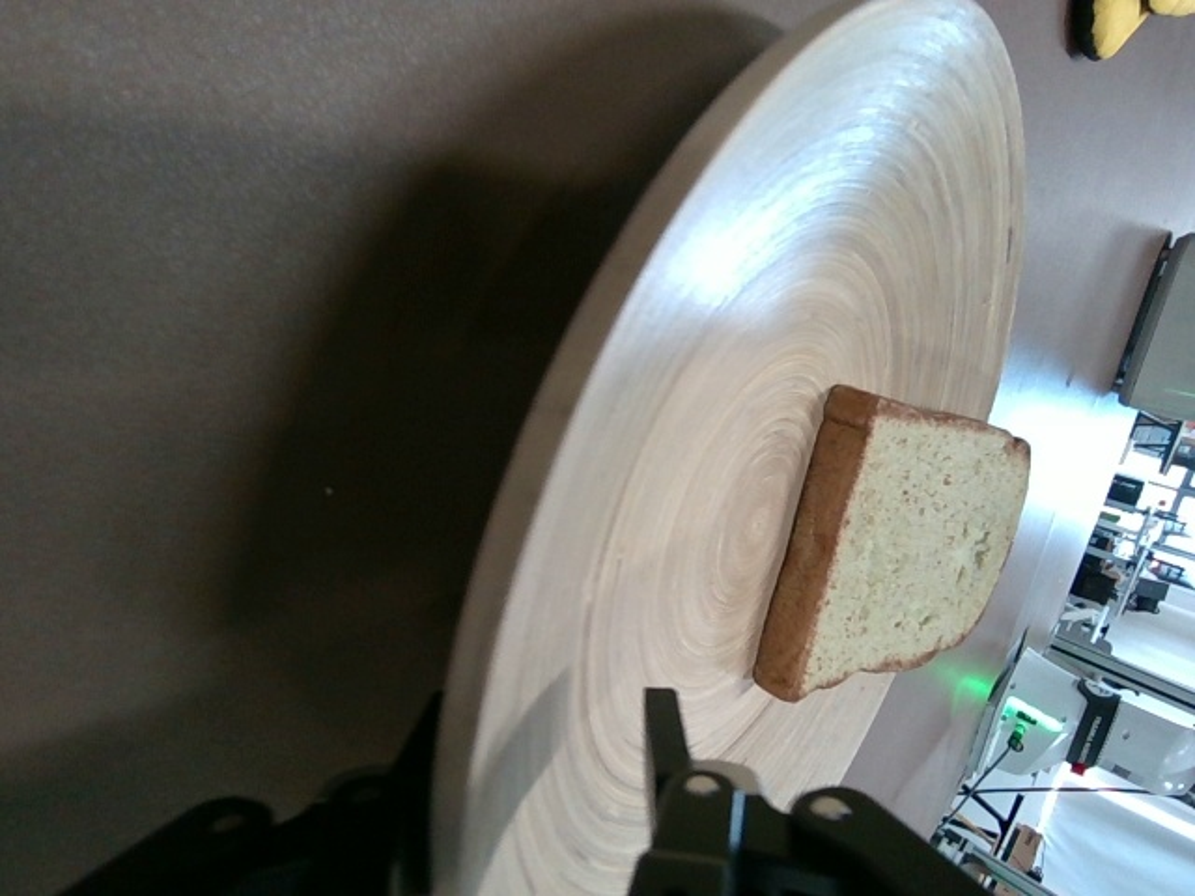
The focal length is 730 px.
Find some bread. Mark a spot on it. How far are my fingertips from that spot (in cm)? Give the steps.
Where the fingertips would meet: pixel (557, 729), depth ≈ 16.4 cm
Bread: pixel (915, 493), depth ≈ 26.7 cm
Ahead = object depth - fingertip depth = 26.7 - 16.4 = 10.3 cm
Right of the fingertips ≈ 12.6 cm
Down from the fingertips ≈ -4.8 cm
Straight-line distance = √(ahead² + right² + down²) = √(10.3² + 12.6² + (-4.8)²) = 17.0 cm
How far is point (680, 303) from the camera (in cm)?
14.3
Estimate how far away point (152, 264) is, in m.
0.10
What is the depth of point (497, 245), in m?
0.14
